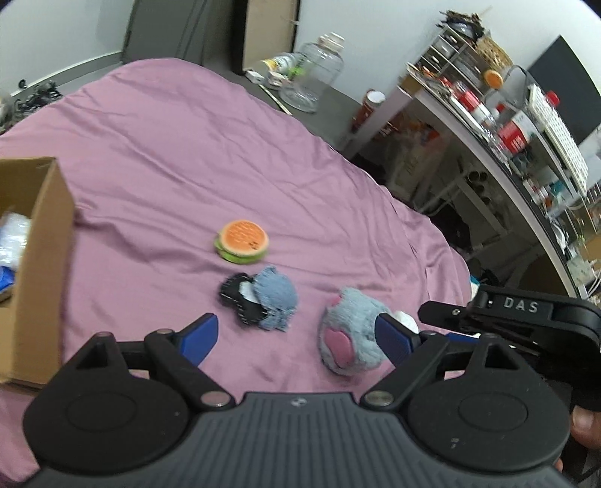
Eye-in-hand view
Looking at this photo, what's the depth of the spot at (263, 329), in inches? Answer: 11.1 inches.
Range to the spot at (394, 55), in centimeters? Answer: About 72.9 centimeters.
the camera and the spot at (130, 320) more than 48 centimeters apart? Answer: No.
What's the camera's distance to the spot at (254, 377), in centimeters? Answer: Estimated at 24.8 centimeters.
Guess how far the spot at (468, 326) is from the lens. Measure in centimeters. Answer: 15.4 centimeters.
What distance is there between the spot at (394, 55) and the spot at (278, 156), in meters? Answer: approx 0.673 meters
